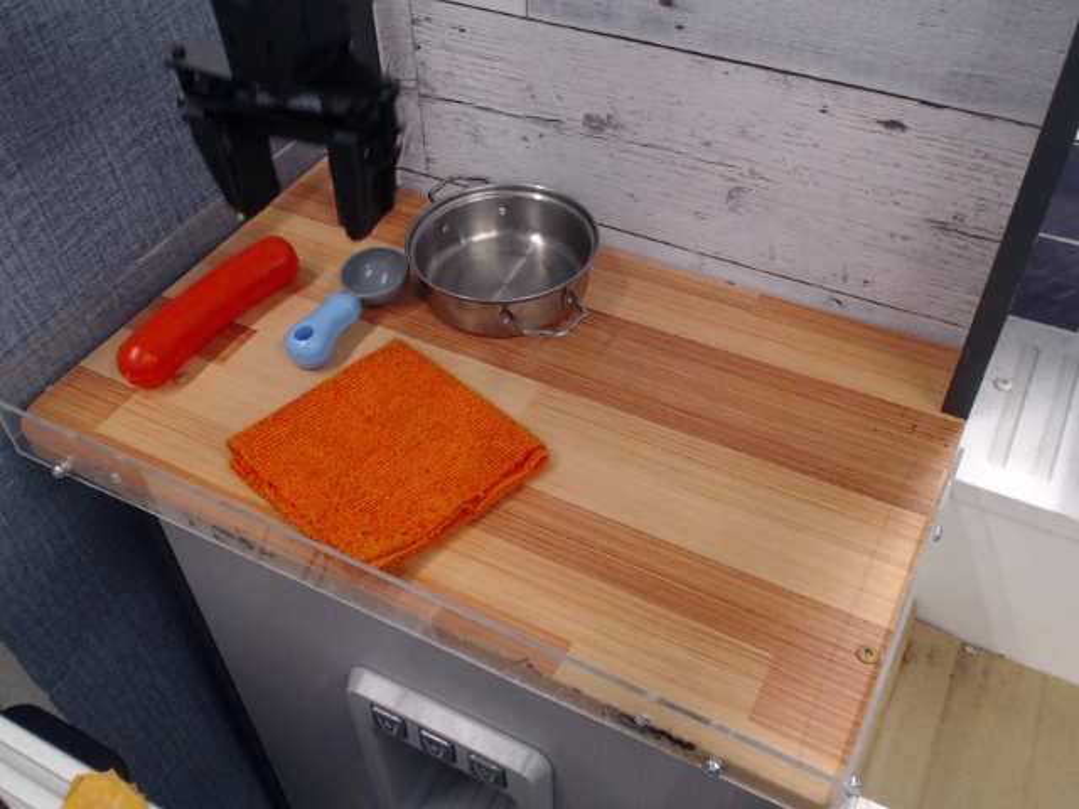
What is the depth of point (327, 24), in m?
0.389
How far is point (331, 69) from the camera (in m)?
0.387
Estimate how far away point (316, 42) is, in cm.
38.5
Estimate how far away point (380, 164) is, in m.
0.399
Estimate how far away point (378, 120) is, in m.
0.383
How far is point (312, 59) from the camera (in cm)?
38.6
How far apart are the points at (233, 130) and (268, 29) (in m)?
0.061
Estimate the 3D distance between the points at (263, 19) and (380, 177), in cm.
7.8
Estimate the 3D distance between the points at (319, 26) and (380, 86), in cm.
3.7
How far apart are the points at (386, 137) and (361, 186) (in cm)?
2.2
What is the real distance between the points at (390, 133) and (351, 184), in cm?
2.5
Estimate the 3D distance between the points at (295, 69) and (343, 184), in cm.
4.5
